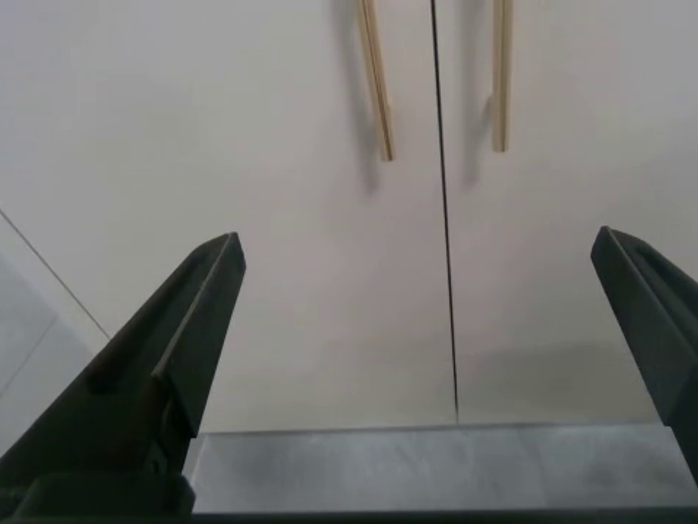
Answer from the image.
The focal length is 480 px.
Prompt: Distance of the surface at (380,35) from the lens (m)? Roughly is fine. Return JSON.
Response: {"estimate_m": 0.30}

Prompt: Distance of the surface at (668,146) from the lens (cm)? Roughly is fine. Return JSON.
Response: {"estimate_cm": 33}

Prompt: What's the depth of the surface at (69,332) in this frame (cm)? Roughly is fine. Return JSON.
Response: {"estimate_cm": 55}

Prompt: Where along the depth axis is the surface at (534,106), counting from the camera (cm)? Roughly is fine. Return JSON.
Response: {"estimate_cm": 32}

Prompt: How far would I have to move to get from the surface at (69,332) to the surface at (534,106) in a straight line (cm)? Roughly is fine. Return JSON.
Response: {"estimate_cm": 53}

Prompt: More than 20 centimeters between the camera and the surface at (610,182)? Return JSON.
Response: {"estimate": true}

